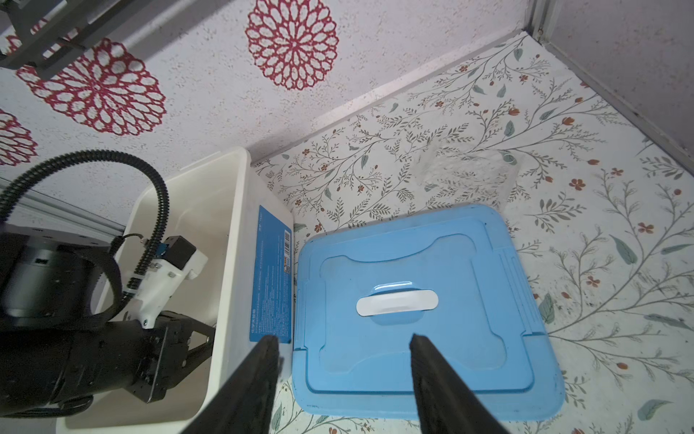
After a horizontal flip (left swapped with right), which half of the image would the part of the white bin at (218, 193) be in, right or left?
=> right
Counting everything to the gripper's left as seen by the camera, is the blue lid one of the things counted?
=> no
